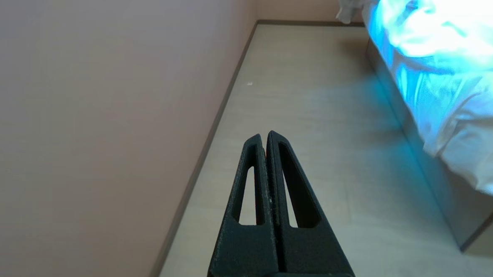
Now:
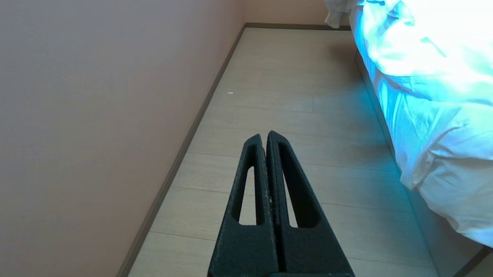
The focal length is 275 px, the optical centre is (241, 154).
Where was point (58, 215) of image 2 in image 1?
[131, 173]
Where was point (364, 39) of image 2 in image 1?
[383, 28]
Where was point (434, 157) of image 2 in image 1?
[457, 122]
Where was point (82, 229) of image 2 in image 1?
[144, 190]
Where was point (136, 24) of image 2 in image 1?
[183, 12]
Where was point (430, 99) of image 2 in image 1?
[453, 73]
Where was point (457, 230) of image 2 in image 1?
[476, 188]
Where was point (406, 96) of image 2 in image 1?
[428, 74]
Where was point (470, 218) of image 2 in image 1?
[489, 174]
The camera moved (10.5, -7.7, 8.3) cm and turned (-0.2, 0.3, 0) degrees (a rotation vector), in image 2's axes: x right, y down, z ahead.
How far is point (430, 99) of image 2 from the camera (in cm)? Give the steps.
In image 1: (453, 73)
Lens distortion: small
Corrected for the turn = (453, 73) rotated by (0.2, -0.3, 0) degrees = (451, 72)
Disparity in y = 72 - 99 = -27 px
Pixels from centre = 72 - 154 = -82 px
Depth = (focal length * move down - pixels from centre * move ahead) / disparity = (275 * (-7.7) - (-82) * 8.3) / (-27) = (-2117.5 - (-680.6)) / (-27) = -1436.9 / (-27) = 53.2 cm
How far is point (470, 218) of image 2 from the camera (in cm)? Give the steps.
In image 1: (489, 174)
Lens distortion: small
Corrected for the turn = (489, 174) rotated by (0.2, -0.3, 0) degrees = (486, 173)
Disparity in y = 173 - 218 = -45 px
Pixels from centre = 173 - 154 = 19 px
Depth = (focal length * move down - pixels from centre * move ahead) / disparity = (275 * (-7.7) - 19 * 8.3) / (-45) = (-2117.5 - 157.7) / (-45) = -2275.2 / (-45) = 50.6 cm
